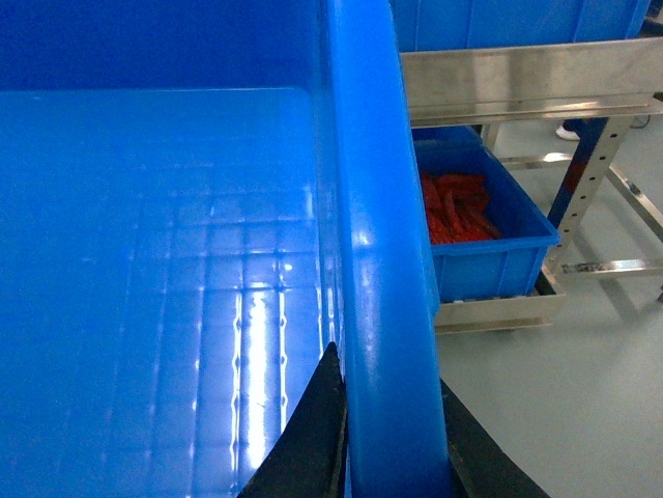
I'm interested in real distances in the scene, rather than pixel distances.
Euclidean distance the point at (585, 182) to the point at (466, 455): 99.9 cm.
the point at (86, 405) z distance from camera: 20.9 cm.
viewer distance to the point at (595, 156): 84.9 cm.
